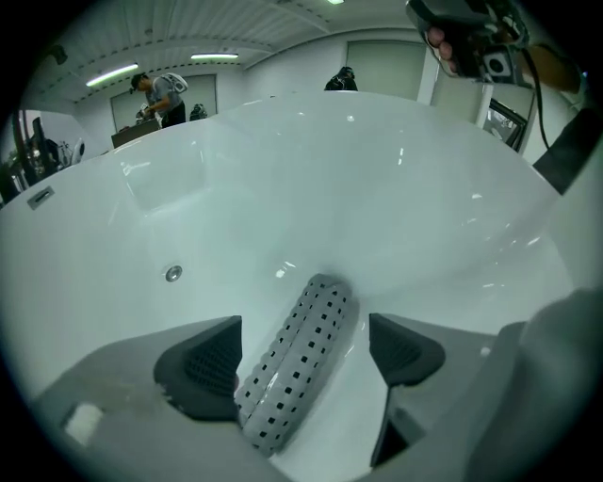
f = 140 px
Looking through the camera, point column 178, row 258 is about 43.7 cm away.
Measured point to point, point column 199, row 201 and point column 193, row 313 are 66.2 cm apart.
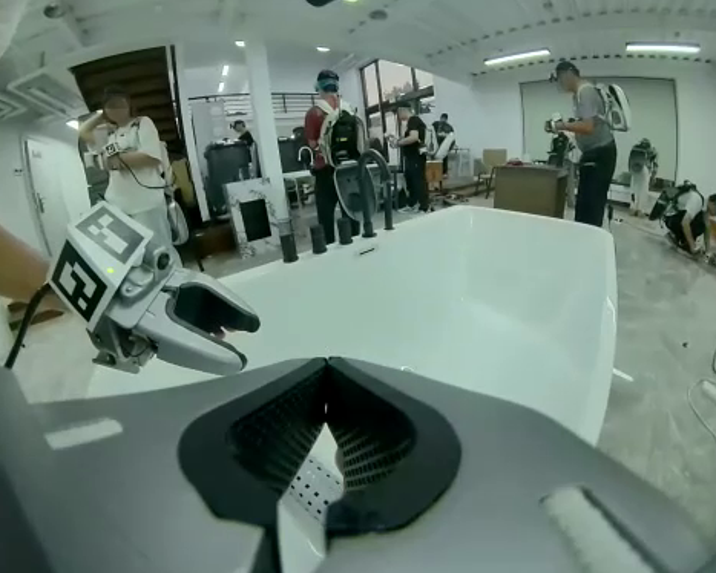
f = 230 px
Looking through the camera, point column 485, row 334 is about 97.9 cm away.
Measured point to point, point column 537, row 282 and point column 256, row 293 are 109.9 cm apart.
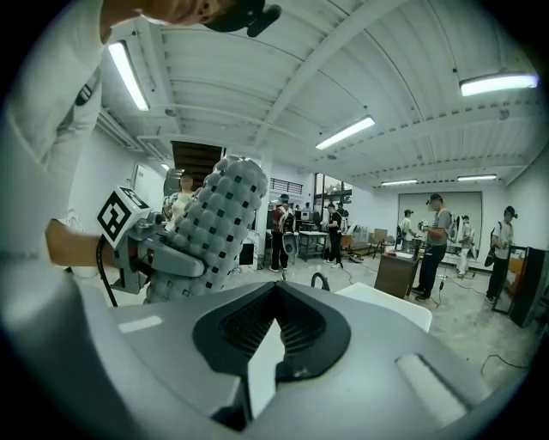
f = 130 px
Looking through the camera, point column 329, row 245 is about 362.1 cm away.
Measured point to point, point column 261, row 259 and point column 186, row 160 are 311.5 cm apart.
